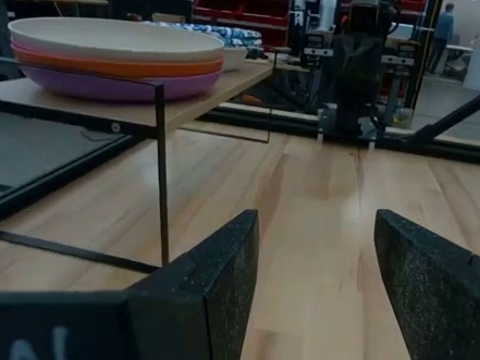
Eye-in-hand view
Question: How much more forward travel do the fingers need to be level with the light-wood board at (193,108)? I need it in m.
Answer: Looks like 0.24 m.

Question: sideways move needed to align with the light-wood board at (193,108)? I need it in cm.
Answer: Around 10 cm left.

